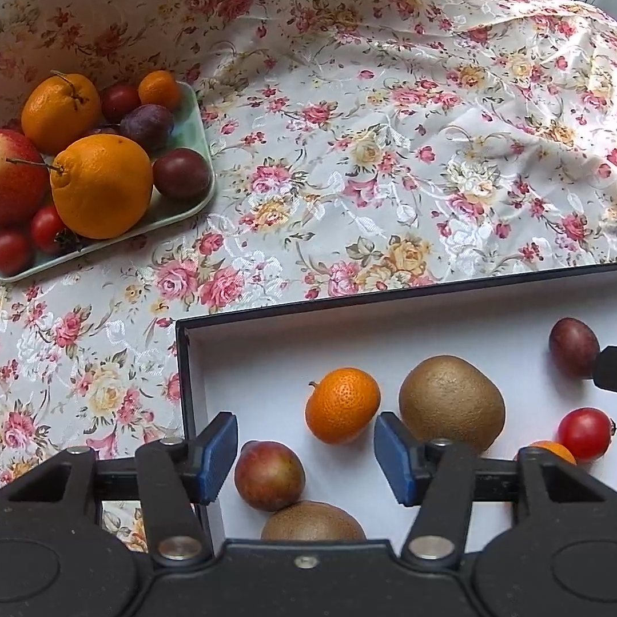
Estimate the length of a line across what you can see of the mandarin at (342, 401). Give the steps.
Actual size ≈ 3.9 cm
Opposite edges: (323, 442), (359, 369)
Size in pixels = √((359 - 323)² + (442 - 369)²) = 81 px
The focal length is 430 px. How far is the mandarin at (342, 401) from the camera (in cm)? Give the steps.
Depth = focal length · actual size / size in pixels = 430 · 3.9 / 81 = 20.7 cm
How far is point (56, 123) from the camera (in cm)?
24.1
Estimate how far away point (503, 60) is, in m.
0.330
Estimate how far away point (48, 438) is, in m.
0.225
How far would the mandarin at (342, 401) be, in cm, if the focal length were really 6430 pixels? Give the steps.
Depth = focal length · actual size / size in pixels = 6430 · 3.9 / 81 = 309.6 cm
